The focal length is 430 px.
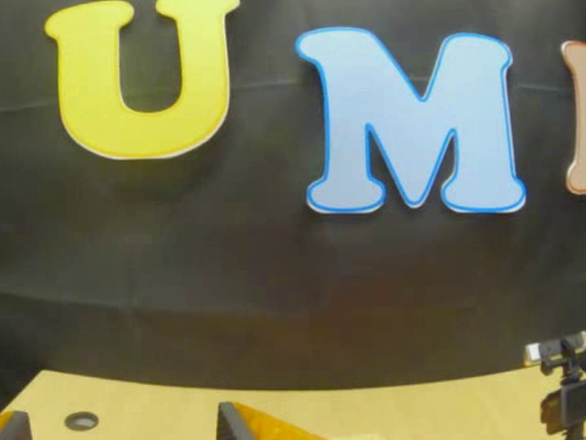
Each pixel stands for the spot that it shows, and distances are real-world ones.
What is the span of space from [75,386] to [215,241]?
1.370ft

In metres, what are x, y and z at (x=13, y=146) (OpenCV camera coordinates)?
(-0.542, -0.174, 0.685)

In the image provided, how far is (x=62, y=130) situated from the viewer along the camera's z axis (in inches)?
27.24

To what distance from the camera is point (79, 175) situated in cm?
68.9

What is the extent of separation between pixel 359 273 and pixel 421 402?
0.32 meters

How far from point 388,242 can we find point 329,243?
0.359 ft

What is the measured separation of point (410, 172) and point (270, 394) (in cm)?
51.5

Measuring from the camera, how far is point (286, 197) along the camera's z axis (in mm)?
710

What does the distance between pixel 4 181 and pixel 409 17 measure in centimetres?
90.3

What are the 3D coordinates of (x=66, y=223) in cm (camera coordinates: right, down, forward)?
(-41.3, 0.9, 68.7)

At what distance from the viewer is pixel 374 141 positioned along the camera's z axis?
28.10 inches

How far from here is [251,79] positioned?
27.71 inches

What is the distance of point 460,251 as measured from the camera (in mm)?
764

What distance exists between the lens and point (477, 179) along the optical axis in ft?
2.45

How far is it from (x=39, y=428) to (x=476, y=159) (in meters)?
0.93

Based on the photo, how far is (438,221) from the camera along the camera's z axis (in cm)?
74.6

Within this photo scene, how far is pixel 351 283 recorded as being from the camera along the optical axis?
733 millimetres

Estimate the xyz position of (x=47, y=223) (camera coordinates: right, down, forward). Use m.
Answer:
(-0.454, 0.009, 0.686)
